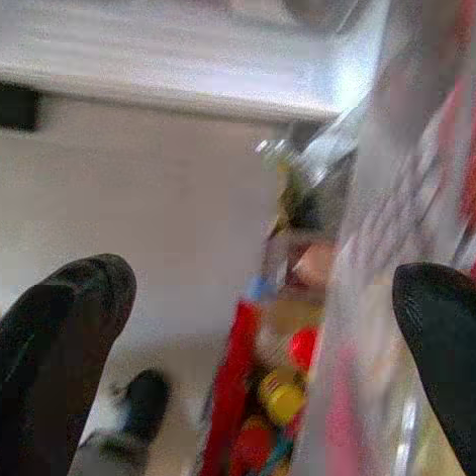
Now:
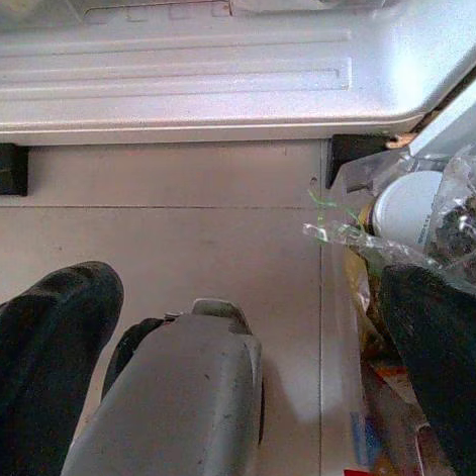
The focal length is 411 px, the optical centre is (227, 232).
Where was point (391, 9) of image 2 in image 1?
[343, 36]
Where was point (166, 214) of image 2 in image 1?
[156, 162]
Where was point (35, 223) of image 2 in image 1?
[43, 156]
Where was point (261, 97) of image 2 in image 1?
[245, 82]
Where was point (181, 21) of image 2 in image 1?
[192, 15]
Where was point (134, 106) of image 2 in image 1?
[148, 73]
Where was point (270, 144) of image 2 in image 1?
[243, 119]
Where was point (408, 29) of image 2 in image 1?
[351, 53]
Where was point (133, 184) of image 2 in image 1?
[131, 135]
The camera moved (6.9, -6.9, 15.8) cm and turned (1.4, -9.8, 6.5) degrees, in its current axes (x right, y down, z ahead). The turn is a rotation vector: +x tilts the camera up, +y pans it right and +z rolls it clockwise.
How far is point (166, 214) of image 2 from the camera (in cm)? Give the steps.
In image 1: (156, 162)
Lens distortion: small
With the camera's turn undone = (156, 162) rotated by (-1.4, 9.8, -6.5) degrees = (220, 178)
Disparity in x = 220 - 166 = 54 px
Pixels from centre = 220 - 227 = -7 px
Depth = (focal length × move right - pixels from centre × move ahead) / disparity = (411 × 6.9 - (-7) × 15.8) / 54 = (2835.9 - (-110.6)) / 54 = 2946.5 / 54 = 54.6 cm
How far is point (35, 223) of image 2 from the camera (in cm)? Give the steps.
In image 1: (43, 156)
Lens distortion: small
With the camera's turn undone = (43, 156) rotated by (-1.4, 9.8, -6.5) degrees = (116, 187)
Disparity in x = 116 - 35 = 81 px
Pixels from centre = 116 - 227 = -111 px
Depth = (focal length × move right - pixels from centre × move ahead) / disparity = (411 × 6.9 - (-111) × 15.8) / 81 = (2835.9 - (-1753.8)) / 81 = 4589.7 / 81 = 56.7 cm
